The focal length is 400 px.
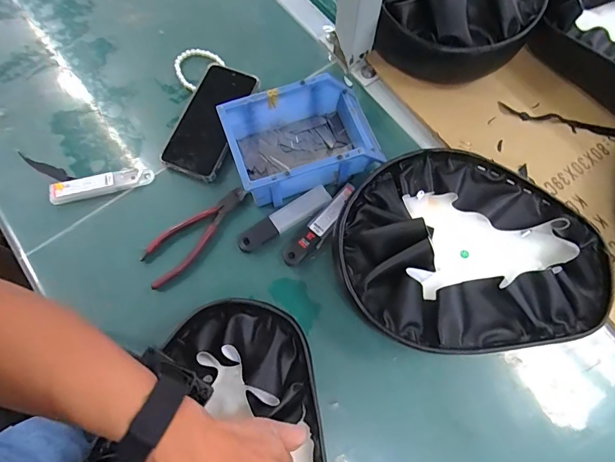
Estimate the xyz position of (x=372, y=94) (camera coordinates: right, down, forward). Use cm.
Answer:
(9.2, -19.4, 57.0)

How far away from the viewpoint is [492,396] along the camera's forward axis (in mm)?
434

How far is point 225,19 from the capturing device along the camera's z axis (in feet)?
2.031

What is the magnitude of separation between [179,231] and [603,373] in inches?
20.28

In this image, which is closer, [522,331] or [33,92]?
[522,331]

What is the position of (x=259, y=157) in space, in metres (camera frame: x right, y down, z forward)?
(-0.063, -0.095, 0.522)

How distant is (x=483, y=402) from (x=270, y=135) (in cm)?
40.5

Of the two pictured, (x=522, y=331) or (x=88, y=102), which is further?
(x=88, y=102)

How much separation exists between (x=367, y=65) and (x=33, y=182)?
18.66 inches

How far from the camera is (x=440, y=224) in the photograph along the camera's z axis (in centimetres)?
44.8

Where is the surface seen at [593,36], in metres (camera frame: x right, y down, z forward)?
(0.369, -0.250, 0.517)

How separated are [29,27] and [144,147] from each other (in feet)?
0.942

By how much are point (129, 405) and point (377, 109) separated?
0.481 meters

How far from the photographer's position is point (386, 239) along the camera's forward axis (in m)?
0.419

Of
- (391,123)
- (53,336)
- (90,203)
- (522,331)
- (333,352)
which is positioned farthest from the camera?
(391,123)

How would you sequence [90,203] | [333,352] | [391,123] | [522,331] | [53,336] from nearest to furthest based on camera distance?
[53,336], [522,331], [333,352], [90,203], [391,123]

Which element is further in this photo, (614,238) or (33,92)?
(33,92)

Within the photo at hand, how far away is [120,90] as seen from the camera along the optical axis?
0.573 m

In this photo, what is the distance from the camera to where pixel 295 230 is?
0.498 metres

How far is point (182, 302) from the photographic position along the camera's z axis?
1.576 feet

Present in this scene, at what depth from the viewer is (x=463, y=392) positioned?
434 mm

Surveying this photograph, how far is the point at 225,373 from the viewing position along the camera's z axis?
399 millimetres

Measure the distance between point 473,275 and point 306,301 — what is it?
0.188m
